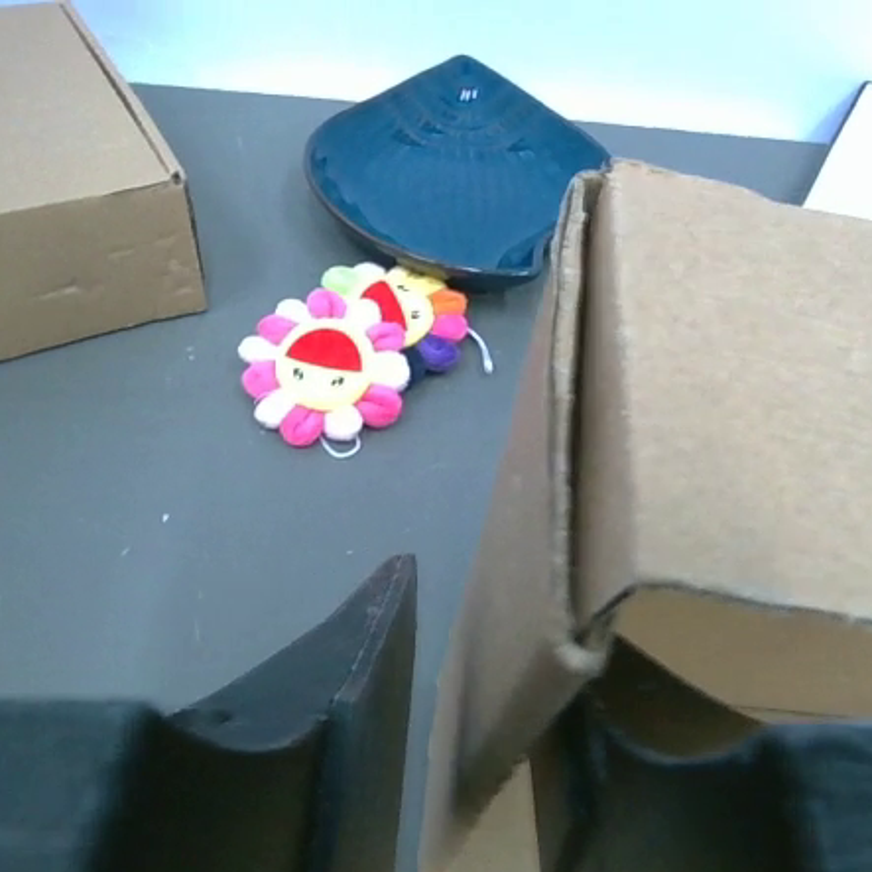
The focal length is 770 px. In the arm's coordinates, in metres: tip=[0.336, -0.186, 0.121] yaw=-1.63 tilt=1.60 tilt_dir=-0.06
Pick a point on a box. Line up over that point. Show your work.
Box: pixel (4, 217)
Where the gripper would land: (416, 773)
Gap right in the picture ≈ -0.163 m
Gap up in the picture ≈ 0.168 m
Picture right, in the arm's axes = (cos(yaw), sin(yaw)) = (cos(-1.63), sin(-1.63)) = (-0.059, -0.998)
Picture up, in the arm's axes = (-sin(yaw), cos(yaw)) = (0.998, -0.059)
Move = gap right · picture right + gap up · picture up = -0.163 · (-0.059, -0.998) + 0.168 · (0.998, -0.059) = (0.177, 0.153) m
New position = tip + move = (0.336, -0.186) + (0.177, 0.153) = (0.513, -0.033) m
Length of the move = √(0.177² + 0.153²) = 0.234 m
Lined up to begin with (within 0.02 m)? 0.234 ≥ 0.02, so no
